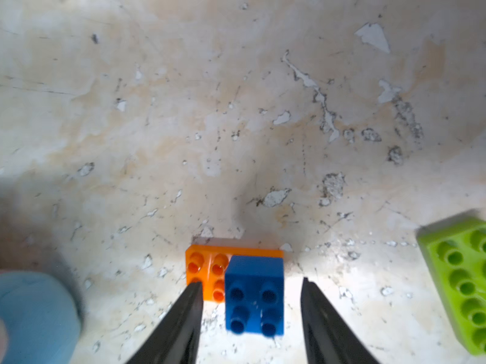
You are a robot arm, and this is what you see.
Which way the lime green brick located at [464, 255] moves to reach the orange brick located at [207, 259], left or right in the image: left.
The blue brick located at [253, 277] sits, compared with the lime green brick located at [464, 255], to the left in the photo.
